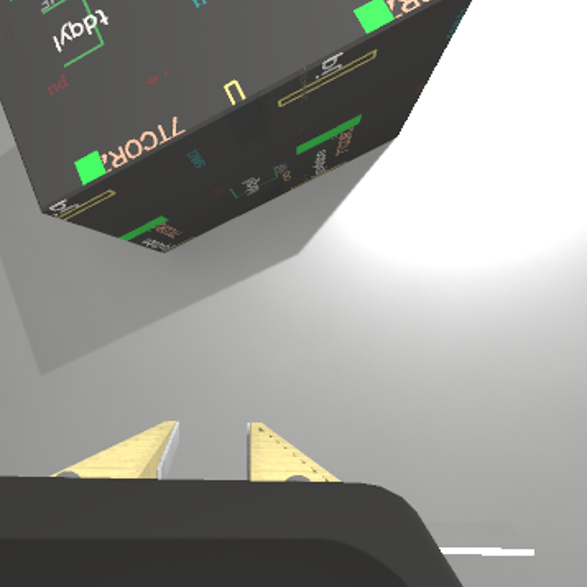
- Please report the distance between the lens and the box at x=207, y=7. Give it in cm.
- 8.2 centimeters from the camera.
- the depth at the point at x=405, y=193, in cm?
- I'd estimate 16.2 centimeters.
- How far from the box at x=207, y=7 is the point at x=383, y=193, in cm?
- Roughly 10.1 centimeters in a straight line.
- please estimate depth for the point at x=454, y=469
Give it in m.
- The point at x=454, y=469 sits about 0.160 meters away.
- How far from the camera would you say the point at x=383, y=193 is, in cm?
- It's about 16.2 centimeters away.
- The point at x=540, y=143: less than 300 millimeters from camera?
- Yes.
